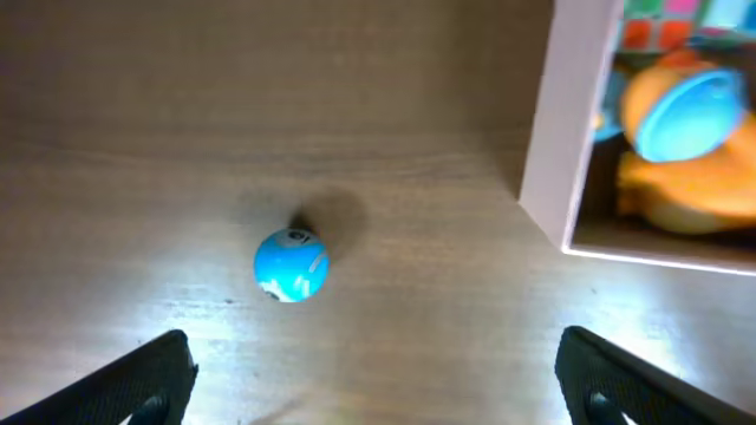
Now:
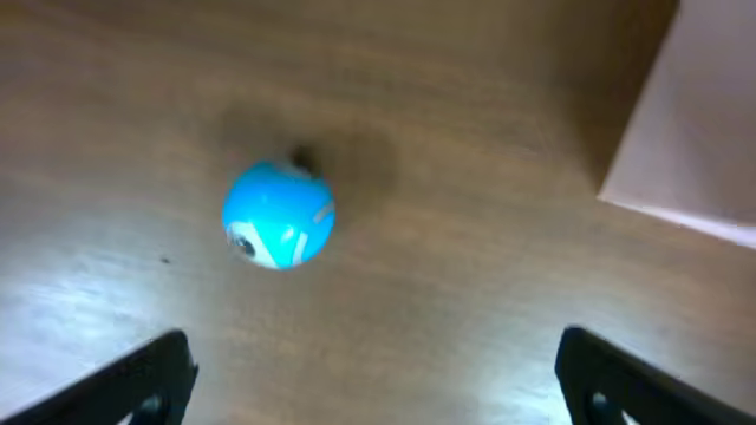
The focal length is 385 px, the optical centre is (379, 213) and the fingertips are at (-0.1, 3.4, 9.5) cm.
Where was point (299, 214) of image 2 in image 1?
[300, 269]
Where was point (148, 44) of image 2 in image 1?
[176, 164]
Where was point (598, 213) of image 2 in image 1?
[519, 214]
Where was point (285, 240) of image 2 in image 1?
[295, 287]
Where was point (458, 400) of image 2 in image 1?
[450, 360]
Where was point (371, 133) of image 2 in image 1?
[341, 193]
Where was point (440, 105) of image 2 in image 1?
[385, 163]
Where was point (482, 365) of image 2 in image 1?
[460, 335]
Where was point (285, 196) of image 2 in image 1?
[288, 259]
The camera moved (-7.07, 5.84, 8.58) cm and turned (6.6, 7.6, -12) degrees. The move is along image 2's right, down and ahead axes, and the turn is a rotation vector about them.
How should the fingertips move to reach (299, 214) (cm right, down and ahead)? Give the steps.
In image 1: (300, 269)
Lens distortion: small
Corrected for the turn = (300, 269) rotated by (-6.6, -7.6, 12) degrees = (227, 294)
Parallax in y = 294 - 214 = 80 px
Pixels from centre = 294 - 213 = 81 px
Depth = (focal length · move down - pixels from centre · move ahead) / parallax = (385 · 5.84 - 81 · 8.58) / 80 = (2248.4 - 694.98) / 80 = 1553.42 / 80 = 19.4 cm
Right of the camera = (x - centre x) · depth / focal length = (299 - 379) · 19.4 / 385 = -4.0 cm
Down from the camera = (y - centre y) · depth / focal length = (214 - 213) · 19.4 / 385 = 0.1 cm
Offset = (right, down, depth) - fingertips = (-4.0, 0.1, 19.4) - (-0.1, 3.4, 9.5) = (-3.9, -3.3, 9.9) cm
Between the fingers? no
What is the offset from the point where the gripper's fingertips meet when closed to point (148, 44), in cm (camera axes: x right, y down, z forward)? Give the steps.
In image 1: (176, 164)
Lens distortion: small
Corrected for the turn = (176, 164) rotated by (-6.6, -7.6, 12) degrees = (121, 157)
Parallax in y = 157 - 44 = 113 px
Pixels from centre = 157 - 213 = -56 px
Depth = (focal length · move down - pixels from centre · move ahead) / parallax = (385 · 5.84 - (-56) · 8.58) / 113 = (2248.4 - (-480.48)) / 113 = 2728.88 / 113 = 24.1 cm
Right of the camera ≈ -14.7 cm
Down from the camera ≈ -10.8 cm
Offset = (right, down, depth) - fingertips = (-14.7, -10.8, 24.1) - (-0.1, 3.4, 9.5) = (-14.6, -14.2, 14.6) cm
Between the fingers? no
